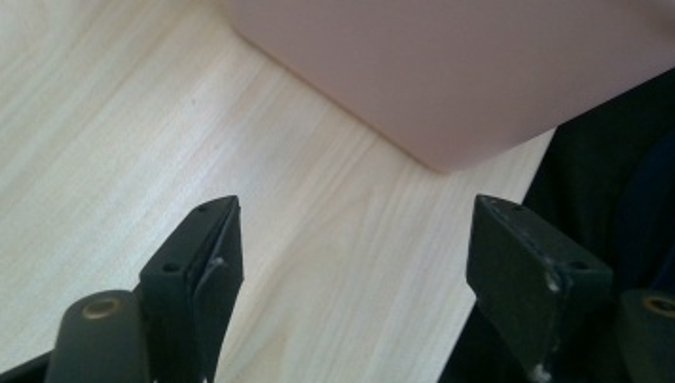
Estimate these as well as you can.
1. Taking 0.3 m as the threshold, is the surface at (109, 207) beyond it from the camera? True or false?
false
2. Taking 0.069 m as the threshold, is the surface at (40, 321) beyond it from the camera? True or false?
true
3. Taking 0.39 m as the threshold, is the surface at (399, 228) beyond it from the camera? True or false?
false
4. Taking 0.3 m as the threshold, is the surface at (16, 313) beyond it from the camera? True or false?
false
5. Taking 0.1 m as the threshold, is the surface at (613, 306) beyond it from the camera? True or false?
false
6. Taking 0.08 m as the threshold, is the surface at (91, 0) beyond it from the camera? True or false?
true
